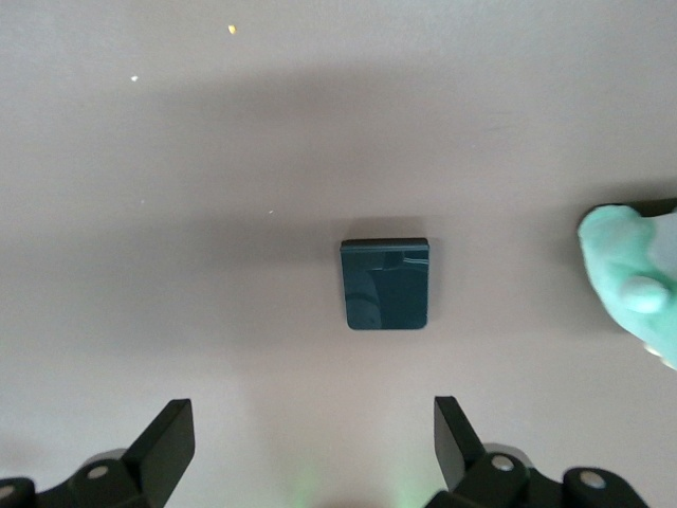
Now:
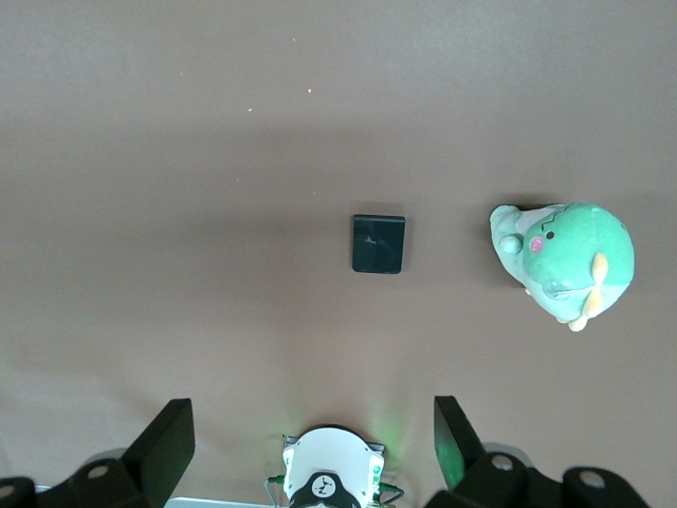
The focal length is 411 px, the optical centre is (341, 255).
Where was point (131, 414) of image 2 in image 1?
hidden
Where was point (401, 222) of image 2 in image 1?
[422, 250]
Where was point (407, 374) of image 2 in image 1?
hidden
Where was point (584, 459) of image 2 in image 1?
out of view
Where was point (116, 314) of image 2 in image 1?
[27, 397]
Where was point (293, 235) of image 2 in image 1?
[248, 279]
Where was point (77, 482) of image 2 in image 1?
on the gripper
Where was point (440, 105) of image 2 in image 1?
[482, 27]
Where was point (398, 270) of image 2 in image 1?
[422, 322]
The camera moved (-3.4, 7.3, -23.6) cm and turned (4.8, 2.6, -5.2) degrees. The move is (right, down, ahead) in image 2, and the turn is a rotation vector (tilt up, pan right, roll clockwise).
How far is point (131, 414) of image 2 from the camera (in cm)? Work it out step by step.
Same point in image 1: hidden, so can't triangulate
Estimated depth ~ 78.5 cm
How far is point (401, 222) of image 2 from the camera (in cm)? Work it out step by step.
Same point in image 1: (422, 250)
Lens distortion: small
Without the rotation = (422, 250) rotated by (-4.8, -2.6, 5.2) degrees = (402, 291)
Parallax in y = 291 - 222 = 69 px
Pixels from centre = 291 - 255 = 36 px
Depth = (focal length * move down - pixels from centre * move ahead) / parallax = (411 * 7.3 - 36 * (-23.6)) / 69 = (3000.3 - (-849.6)) / 69 = 3849.9 / 69 = 55.8 cm
